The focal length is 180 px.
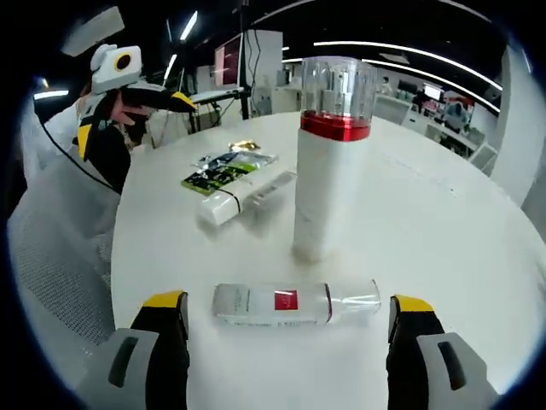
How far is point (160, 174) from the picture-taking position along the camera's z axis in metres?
0.321

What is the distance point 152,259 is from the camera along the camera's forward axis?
0.537ft

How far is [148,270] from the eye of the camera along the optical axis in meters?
0.152

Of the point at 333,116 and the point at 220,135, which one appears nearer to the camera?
the point at 333,116

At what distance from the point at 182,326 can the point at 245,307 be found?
0.049 m

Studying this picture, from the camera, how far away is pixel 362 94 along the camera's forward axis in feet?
0.258

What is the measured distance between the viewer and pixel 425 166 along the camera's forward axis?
0.364m

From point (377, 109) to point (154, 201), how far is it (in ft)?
6.038

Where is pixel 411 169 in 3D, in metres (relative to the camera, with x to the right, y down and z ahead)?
(0.298, -0.103, 0.336)

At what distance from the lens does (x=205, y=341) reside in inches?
4.22

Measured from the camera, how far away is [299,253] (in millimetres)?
176

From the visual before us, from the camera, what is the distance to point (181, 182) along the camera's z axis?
288mm

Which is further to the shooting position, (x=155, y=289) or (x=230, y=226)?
(x=230, y=226)

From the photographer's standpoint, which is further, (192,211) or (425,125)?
(425,125)

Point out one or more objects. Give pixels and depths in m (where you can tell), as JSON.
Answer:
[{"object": "small clear-capped bottle", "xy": [294, 303]}, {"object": "tall pump bottle", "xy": [328, 158], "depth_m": 0.098}, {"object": "worktop", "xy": [444, 222]}]

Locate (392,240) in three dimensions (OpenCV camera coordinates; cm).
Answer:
(12.9, 3.2, 18.6)

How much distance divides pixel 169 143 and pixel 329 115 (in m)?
0.606
